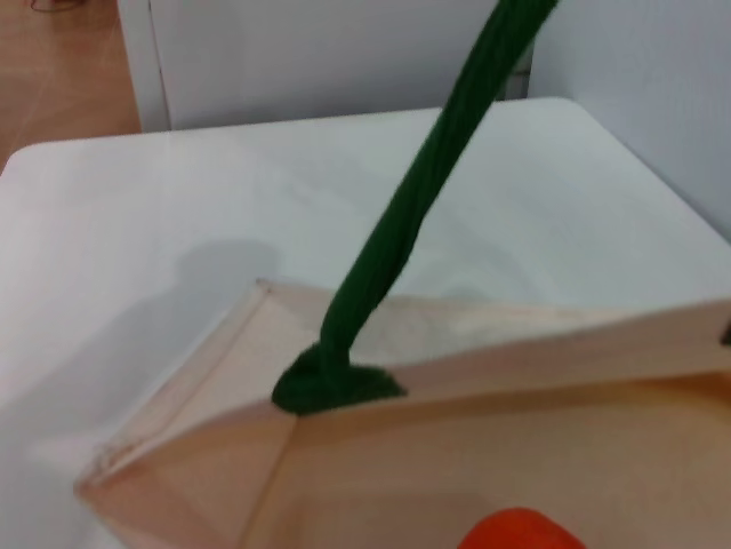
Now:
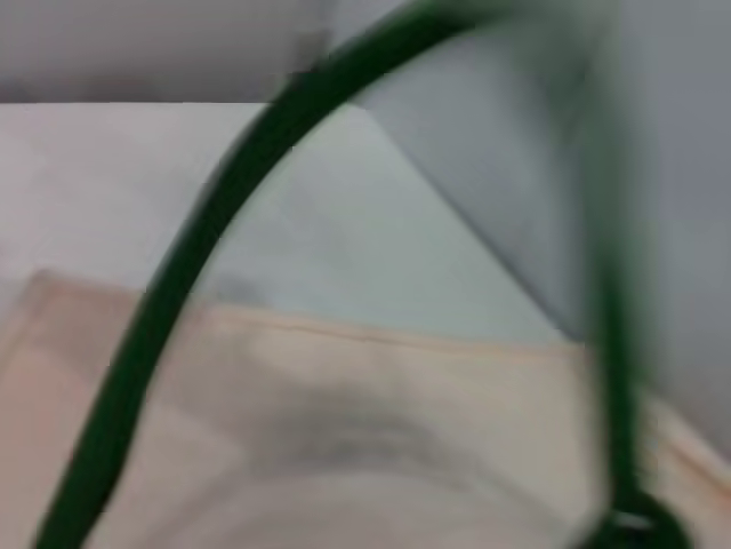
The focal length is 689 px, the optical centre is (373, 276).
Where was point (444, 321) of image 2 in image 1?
[692, 295]
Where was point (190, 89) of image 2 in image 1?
[430, 95]
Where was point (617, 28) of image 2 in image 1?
out of view
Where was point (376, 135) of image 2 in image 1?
[610, 122]
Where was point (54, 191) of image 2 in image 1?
[334, 189]
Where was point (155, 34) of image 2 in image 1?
[403, 49]
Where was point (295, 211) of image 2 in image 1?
[536, 196]
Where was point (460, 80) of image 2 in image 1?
[703, 62]
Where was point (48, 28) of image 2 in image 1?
[317, 52]
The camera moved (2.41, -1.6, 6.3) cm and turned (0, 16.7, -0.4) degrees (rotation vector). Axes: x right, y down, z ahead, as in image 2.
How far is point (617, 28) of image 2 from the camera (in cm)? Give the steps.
Same point in image 1: out of view, so can't triangulate
Depth ~ 40.1 cm
